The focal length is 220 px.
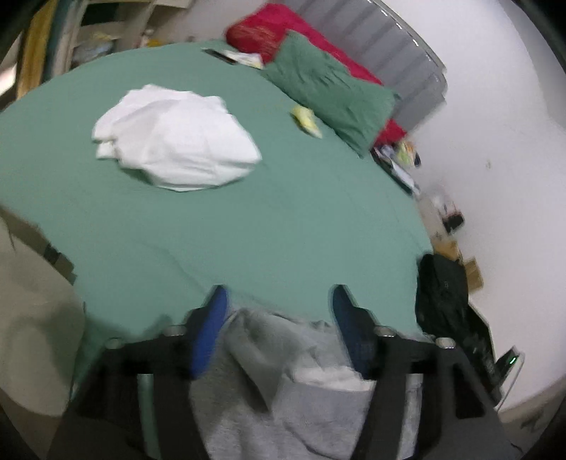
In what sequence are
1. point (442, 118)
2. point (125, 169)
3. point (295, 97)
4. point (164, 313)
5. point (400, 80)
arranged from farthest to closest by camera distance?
point (442, 118) > point (400, 80) > point (295, 97) > point (125, 169) > point (164, 313)

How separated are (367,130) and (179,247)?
35.00 inches

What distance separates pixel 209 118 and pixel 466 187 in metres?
2.632

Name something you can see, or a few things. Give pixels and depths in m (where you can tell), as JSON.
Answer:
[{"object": "green bed sheet", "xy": [276, 226], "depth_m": 0.349}, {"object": "white garment", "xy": [173, 142], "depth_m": 0.246}, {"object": "grey knit sweater", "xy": [283, 382]}]

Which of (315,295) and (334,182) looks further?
(334,182)

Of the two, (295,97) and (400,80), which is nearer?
(295,97)

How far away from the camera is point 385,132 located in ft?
3.213

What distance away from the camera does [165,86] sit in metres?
0.372

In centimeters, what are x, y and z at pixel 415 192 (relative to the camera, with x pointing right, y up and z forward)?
(79.8, 23.7, 110.2)

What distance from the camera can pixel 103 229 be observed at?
188 mm

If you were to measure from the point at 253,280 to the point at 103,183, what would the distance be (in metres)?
0.240

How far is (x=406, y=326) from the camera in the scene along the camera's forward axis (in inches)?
17.17

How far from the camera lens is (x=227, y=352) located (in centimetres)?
20.1

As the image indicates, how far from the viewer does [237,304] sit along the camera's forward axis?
9.60 inches

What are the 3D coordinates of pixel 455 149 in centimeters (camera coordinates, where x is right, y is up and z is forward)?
(167.5, 79.1, 148.0)

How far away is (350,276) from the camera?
1.295ft

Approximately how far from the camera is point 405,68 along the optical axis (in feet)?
3.410

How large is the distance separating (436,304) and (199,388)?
0.631 m
